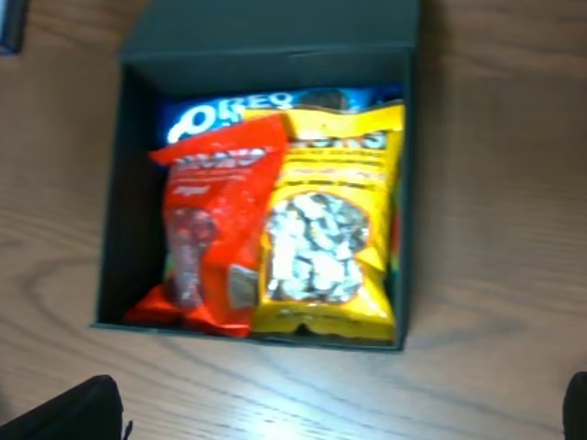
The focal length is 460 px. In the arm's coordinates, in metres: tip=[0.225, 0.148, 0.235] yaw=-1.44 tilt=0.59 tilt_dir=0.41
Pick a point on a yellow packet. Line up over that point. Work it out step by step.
Yellow packet: at (326, 236)
Where the gripper would land: (389, 344)
Error right in the image ≈ -0.042 m
Error up in the image ≈ 0.066 m
Image right, in the arm's axes = (cos(yaw), sin(yaw)) = (cos(-1.44), sin(-1.44)) = (0.130, -0.991)
Image up, in the arm's axes = (-sin(yaw), cos(yaw)) = (0.991, 0.130)
Move = error right × image right + error up × image up = -0.042 × (0.130, -0.991) + 0.066 × (0.991, 0.130) = (0.060, 0.050) m
Goal = tip + move = (0.225, 0.148) + (0.060, 0.050) = (0.285, 0.198) m
Distance to move = √(0.060² + 0.050²) = 0.078 m
Lined up before moving (within 0.02 m)? 0.078 ≥ 0.02, so no
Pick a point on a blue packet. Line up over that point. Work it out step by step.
Blue packet: at (192, 117)
Where the gripper would land: (389, 344)
Error right in the image ≈ -0.144 m
Error up in the image ≈ 0.157 m
Image right, in the arm's axes = (cos(yaw), sin(yaw)) = (cos(-1.44), sin(-1.44)) = (0.130, -0.991)
Image up, in the arm's axes = (-sin(yaw), cos(yaw)) = (0.991, 0.130)
Move = error right × image right + error up × image up = -0.144 × (0.130, -0.991) + 0.157 × (0.991, 0.130) = (0.137, 0.163) m
Goal = tip + move = (0.225, 0.148) + (0.137, 0.163) = (0.362, 0.311) m
Distance to move = √(0.137² + 0.163²) = 0.213 m
Lined up before moving (within 0.02 m)? 0.213 ≥ 0.02, so no
